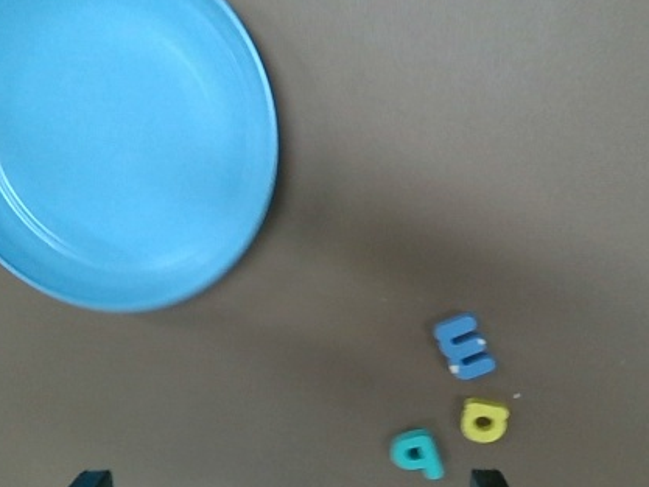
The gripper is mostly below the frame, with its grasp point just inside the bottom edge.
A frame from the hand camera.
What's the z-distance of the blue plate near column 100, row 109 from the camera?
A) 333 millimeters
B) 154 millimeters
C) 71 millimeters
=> A)
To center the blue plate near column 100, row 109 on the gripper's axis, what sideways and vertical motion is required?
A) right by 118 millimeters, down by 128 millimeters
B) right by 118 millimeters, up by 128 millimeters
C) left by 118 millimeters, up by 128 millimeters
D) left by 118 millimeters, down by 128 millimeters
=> C)
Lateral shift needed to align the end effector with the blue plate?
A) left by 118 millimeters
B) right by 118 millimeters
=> A)
